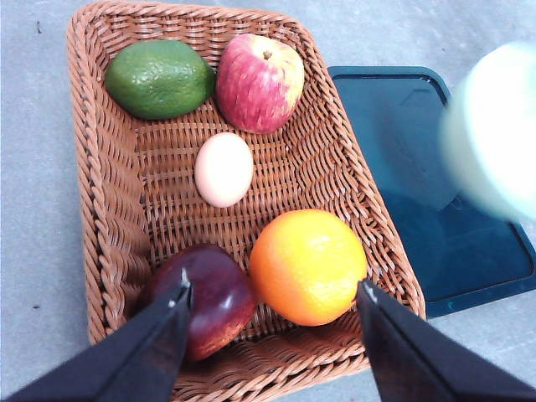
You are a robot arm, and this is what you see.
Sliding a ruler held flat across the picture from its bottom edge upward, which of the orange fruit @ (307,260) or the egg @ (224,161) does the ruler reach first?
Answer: The orange fruit
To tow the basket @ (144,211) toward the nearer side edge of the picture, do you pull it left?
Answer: Yes
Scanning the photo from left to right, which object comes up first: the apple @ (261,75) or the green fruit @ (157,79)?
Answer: The green fruit
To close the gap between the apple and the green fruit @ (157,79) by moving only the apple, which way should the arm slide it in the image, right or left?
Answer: Left
